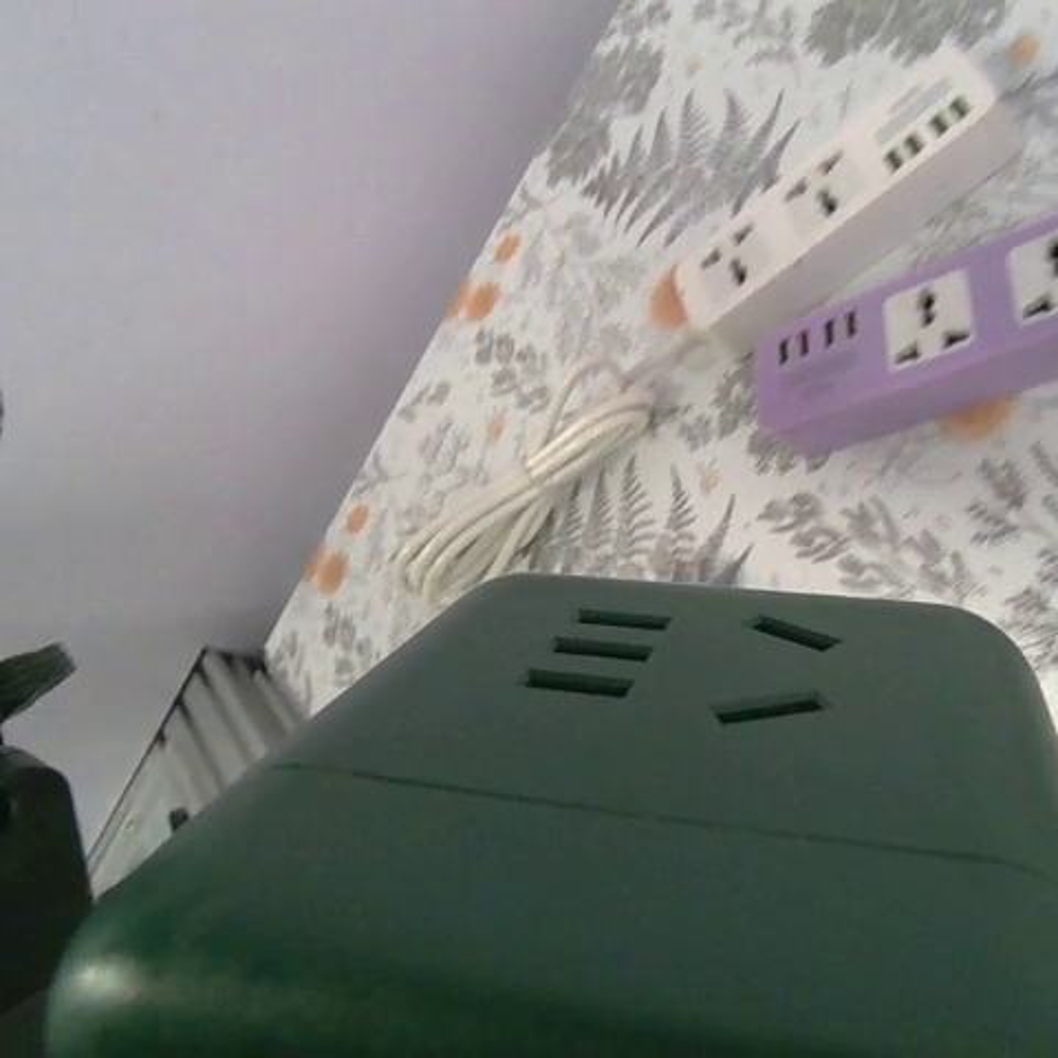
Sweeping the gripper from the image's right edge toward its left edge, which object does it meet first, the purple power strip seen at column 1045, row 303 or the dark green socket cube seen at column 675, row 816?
the purple power strip
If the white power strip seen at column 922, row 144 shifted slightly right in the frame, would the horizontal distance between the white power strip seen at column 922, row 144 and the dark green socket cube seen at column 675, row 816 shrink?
no
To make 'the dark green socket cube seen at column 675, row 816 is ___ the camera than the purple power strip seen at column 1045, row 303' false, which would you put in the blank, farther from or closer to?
farther from
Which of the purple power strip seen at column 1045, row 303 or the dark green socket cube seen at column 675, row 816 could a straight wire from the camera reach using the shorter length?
the dark green socket cube
